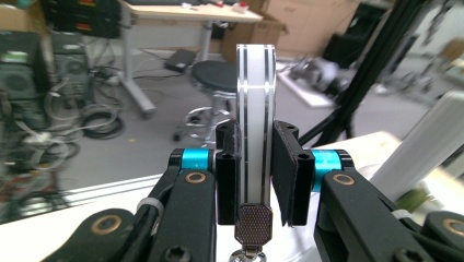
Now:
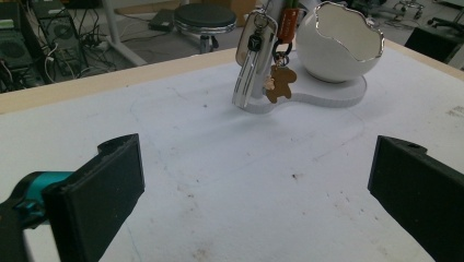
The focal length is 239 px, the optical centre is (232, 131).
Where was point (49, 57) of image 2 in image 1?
[55, 93]
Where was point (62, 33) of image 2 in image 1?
[75, 69]
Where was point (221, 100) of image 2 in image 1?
out of view
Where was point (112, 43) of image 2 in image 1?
[123, 79]
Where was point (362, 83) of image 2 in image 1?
out of view
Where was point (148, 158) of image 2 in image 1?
out of view
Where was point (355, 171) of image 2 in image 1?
out of view
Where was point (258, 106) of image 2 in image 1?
out of view
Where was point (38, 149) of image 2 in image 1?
out of view
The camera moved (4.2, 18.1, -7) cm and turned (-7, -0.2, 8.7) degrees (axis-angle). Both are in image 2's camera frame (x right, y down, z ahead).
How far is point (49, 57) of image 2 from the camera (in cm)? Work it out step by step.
In image 1: (55, 93)
Lens distortion: small
With the camera's turn undone = (55, 93) rotated by (7, 0.2, -8.7) degrees = (47, 91)
Disparity in y = 91 - 57 = 34 px
Pixels from centre = 91 - 131 = -40 px
Depth = (focal length * move down - pixels from centre * move ahead) / disparity = (239 * 18.1 - (-40) * (-7)) / 34 = (4325.9 - 280) / 34 = 4045.9 / 34 = 119.0 cm
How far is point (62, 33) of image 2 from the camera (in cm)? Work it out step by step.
In image 1: (75, 69)
Lens distortion: small
With the camera's turn undone = (75, 69) rotated by (7, 0.2, -8.7) degrees = (61, 63)
Disparity in y = 63 - 33 = 30 px
Pixels from centre = 63 - 131 = -68 px
Depth = (focal length * move down - pixels from centre * move ahead) / disparity = (239 * 18.1 - (-68) * (-7)) / 30 = (4325.9 - 476) / 30 = 3849.9 / 30 = 128.3 cm
